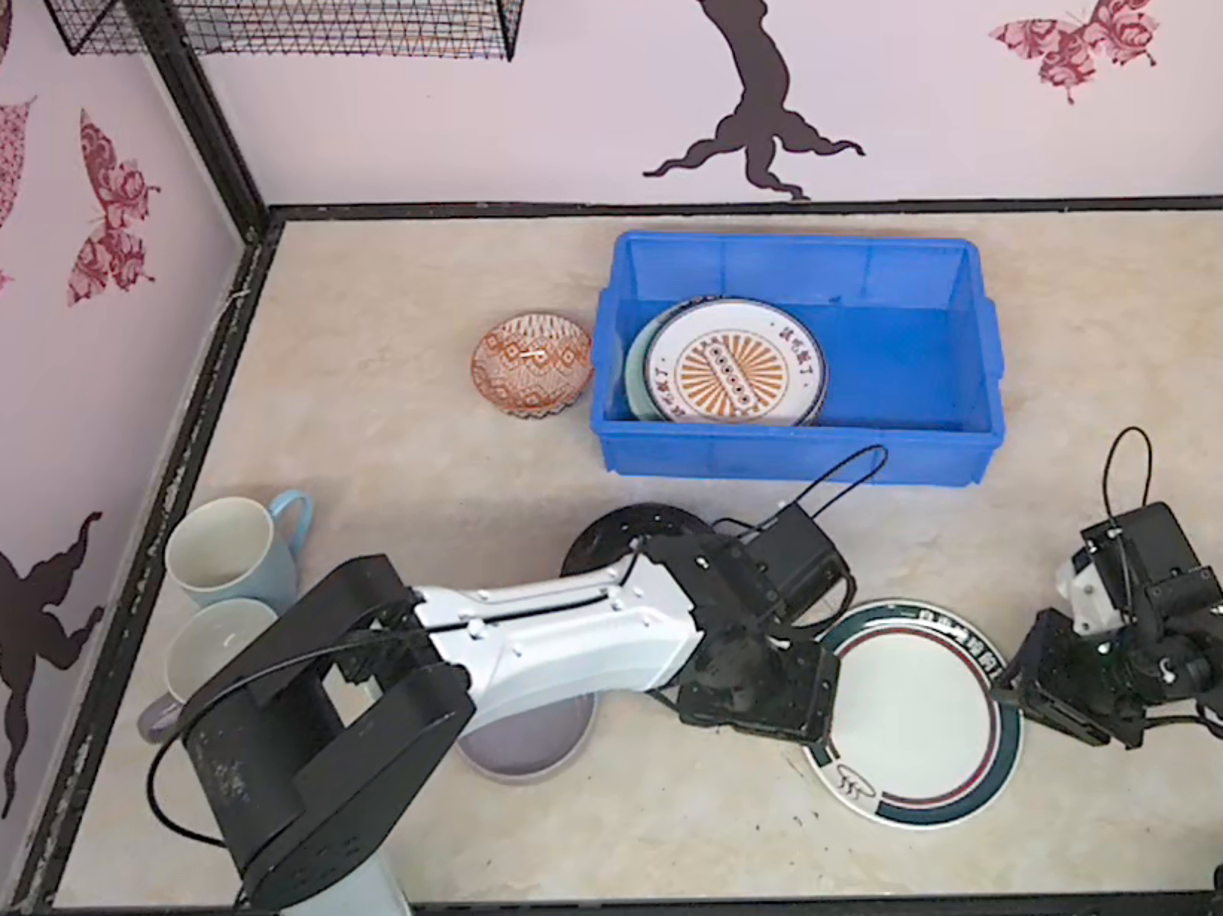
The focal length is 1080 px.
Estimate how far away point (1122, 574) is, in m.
0.734
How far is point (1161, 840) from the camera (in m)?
0.818
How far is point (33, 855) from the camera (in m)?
0.856
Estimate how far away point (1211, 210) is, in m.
1.259
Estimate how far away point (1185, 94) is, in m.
1.189
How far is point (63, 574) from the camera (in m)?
0.934
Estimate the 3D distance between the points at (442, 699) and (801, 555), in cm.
29.7
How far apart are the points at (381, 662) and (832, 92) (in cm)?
83.6
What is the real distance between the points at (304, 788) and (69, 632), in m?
0.625
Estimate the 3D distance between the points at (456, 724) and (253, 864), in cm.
9.6
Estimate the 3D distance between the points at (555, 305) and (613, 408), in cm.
17.8
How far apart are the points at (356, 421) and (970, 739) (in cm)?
63.2
